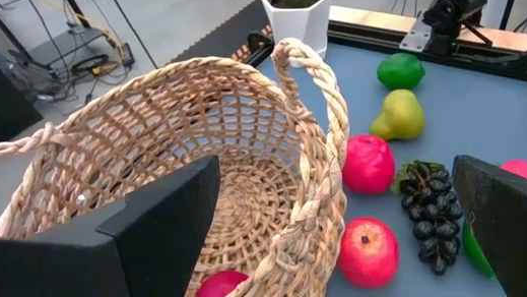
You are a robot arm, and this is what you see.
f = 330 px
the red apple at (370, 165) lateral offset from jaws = right: 75 mm
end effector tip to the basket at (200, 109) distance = 393 mm
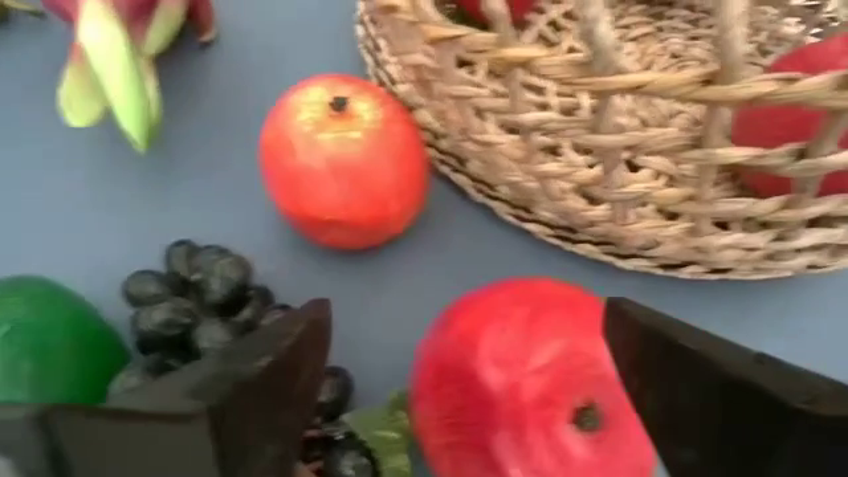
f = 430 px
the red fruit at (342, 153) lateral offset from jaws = left: 43 mm
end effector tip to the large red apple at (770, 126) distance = 176 mm
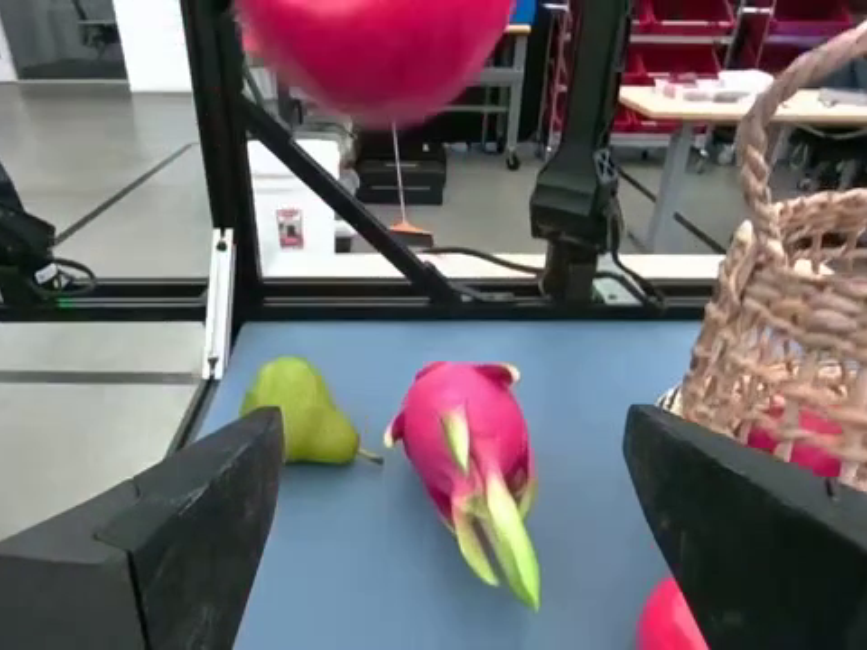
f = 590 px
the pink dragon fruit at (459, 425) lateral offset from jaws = right: 27 mm
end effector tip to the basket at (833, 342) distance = 224 mm
